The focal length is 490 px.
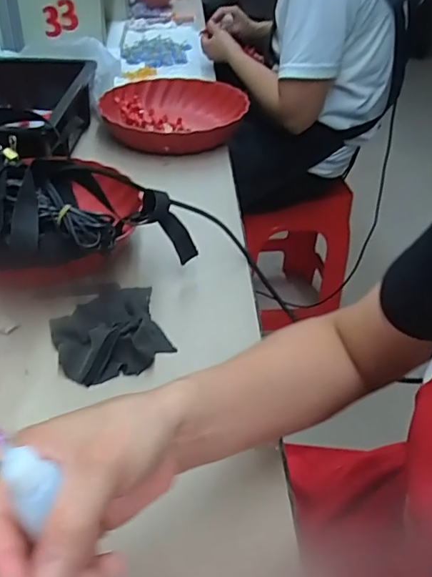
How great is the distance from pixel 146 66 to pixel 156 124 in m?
0.42

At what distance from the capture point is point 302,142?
1.04m

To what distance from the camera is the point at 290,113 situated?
1.00 metres

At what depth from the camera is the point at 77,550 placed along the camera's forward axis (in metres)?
0.18

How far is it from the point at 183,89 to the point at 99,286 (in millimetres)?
536

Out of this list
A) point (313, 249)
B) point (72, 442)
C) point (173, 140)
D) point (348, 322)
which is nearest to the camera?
point (72, 442)

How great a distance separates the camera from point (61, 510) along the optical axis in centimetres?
18.4

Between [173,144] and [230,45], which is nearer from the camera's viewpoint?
[173,144]

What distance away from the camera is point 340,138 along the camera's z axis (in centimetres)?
106.5

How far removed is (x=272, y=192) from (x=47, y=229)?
745 mm

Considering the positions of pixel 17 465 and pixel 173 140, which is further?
pixel 173 140

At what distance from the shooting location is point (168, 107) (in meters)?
0.93

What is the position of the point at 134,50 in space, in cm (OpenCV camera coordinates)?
(-20.0, -55.0, 119.9)

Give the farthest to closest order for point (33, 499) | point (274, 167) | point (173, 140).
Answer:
point (274, 167) → point (173, 140) → point (33, 499)

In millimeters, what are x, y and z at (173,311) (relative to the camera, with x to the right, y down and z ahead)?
(-49, 27, 543)

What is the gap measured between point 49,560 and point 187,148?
2.235 feet

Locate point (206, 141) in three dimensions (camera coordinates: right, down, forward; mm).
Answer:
(-20, -220, 784)

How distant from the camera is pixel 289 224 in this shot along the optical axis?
121.9 cm

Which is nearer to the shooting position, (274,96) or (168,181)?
(168,181)

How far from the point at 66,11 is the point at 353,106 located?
1.832 feet

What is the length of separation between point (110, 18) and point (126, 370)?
3.947 feet

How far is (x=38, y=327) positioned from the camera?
0.47 meters

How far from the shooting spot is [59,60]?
0.86 meters
